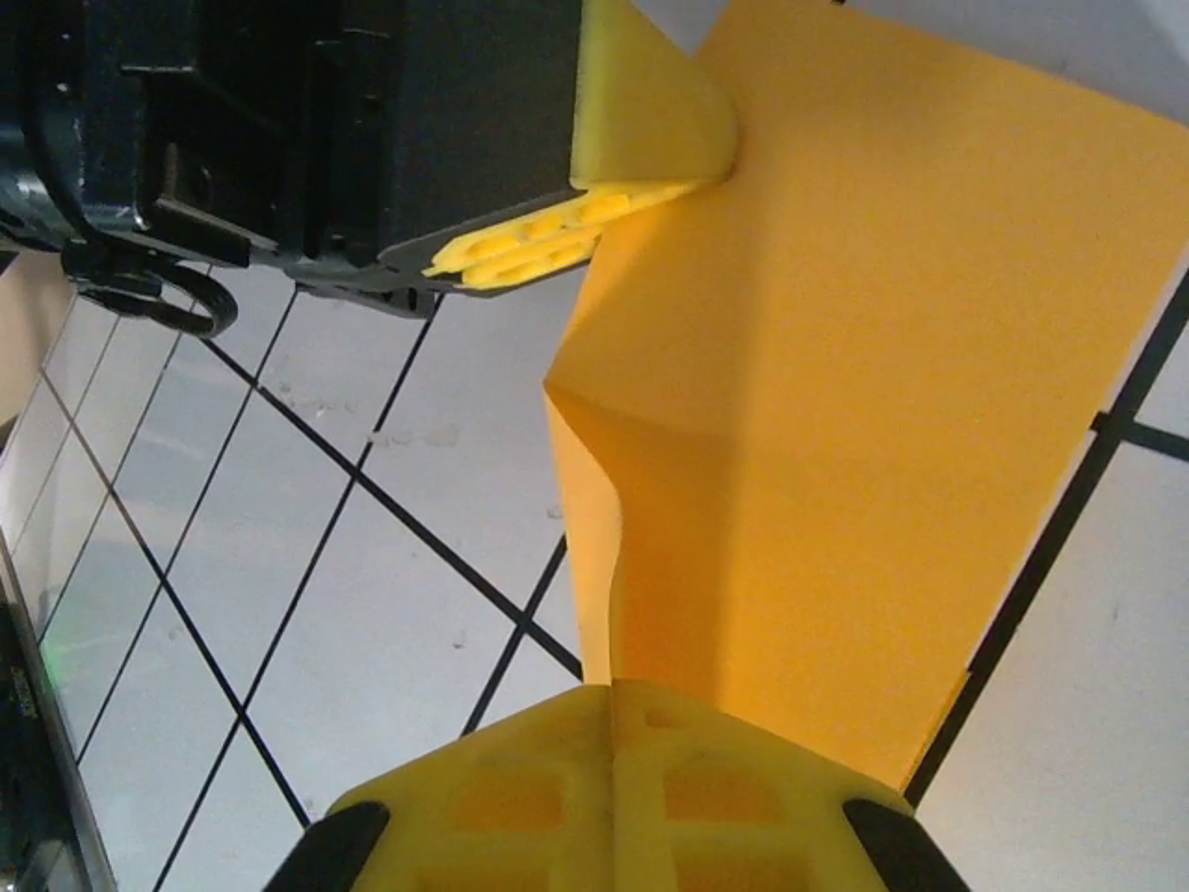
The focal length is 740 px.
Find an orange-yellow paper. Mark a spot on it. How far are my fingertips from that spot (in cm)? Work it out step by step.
Where the fingertips would meet: pixel (610, 724), depth ≈ 9.3 cm
Orange-yellow paper: pixel (836, 367), depth ≈ 13.3 cm
Ahead = object depth - fingertip depth = 13.3 - 9.3 = 4.0 cm
Right of the fingertips ≈ 4.2 cm
Down from the fingertips ≈ -5.0 cm
Straight-line distance = √(ahead² + right² + down²) = √(4.0² + 4.2² + (-5.0)²) = 7.7 cm
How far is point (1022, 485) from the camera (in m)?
0.129
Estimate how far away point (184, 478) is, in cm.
34.6
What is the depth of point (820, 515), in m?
0.134
